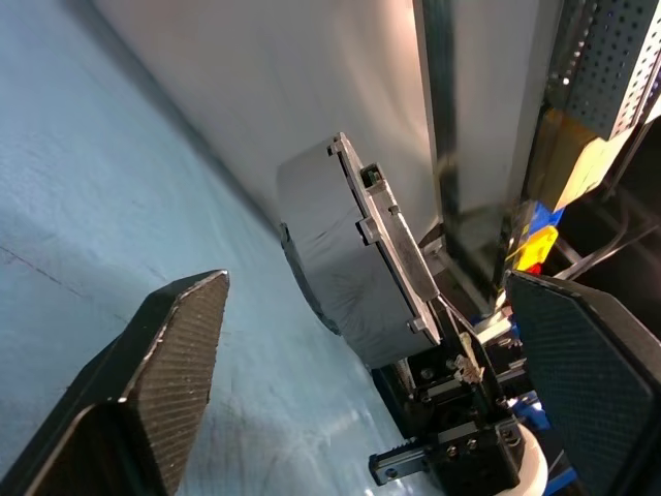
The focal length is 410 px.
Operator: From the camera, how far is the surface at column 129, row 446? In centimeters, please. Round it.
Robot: roughly 6 cm
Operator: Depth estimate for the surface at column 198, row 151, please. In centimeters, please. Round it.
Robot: roughly 55 cm
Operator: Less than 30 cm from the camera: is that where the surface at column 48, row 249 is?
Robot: yes
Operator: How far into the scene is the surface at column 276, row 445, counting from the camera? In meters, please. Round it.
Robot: roughly 0.25 m
